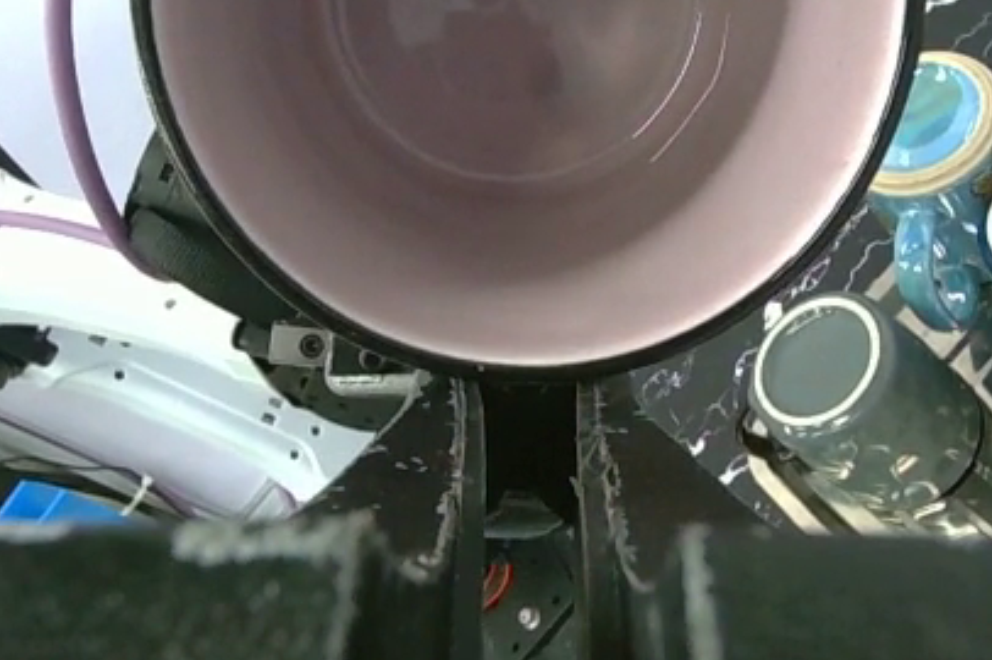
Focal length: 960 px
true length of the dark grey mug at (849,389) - 0.12 m
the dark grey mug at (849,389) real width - 0.08 m
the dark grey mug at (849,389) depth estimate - 0.45 m
